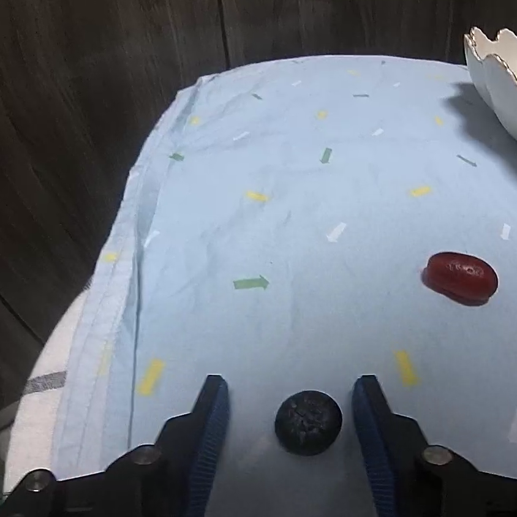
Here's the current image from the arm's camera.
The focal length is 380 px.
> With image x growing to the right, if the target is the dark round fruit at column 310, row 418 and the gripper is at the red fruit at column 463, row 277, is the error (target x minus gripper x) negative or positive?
Negative.
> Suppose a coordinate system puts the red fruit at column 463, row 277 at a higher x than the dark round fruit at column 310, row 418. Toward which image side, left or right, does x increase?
Right.
